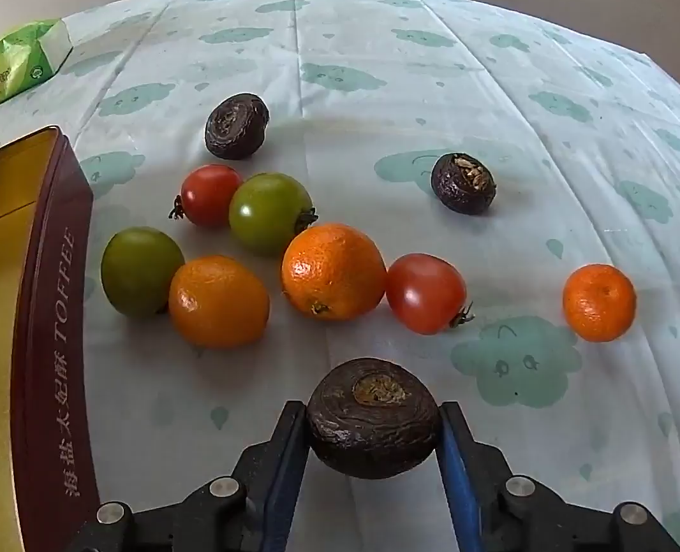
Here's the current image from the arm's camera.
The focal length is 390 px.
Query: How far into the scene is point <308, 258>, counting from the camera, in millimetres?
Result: Its depth is about 137 mm.
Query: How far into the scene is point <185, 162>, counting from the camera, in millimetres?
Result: Its depth is about 216 mm.
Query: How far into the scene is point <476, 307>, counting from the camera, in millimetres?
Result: Its depth is about 172 mm.
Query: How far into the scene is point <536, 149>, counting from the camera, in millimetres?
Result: Its depth is about 250 mm.
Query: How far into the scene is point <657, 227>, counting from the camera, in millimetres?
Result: Its depth is about 223 mm.
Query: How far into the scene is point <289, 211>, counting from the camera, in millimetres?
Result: Its depth is about 160 mm.
